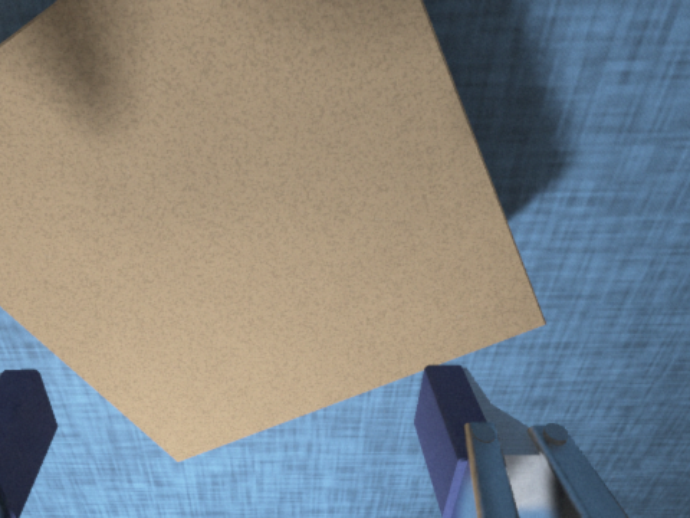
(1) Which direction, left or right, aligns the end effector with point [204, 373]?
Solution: left
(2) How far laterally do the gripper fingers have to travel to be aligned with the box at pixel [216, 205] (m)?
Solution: left: 0.009
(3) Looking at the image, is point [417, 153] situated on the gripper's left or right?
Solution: right
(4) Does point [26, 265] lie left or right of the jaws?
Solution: left
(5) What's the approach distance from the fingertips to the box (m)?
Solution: 0.072
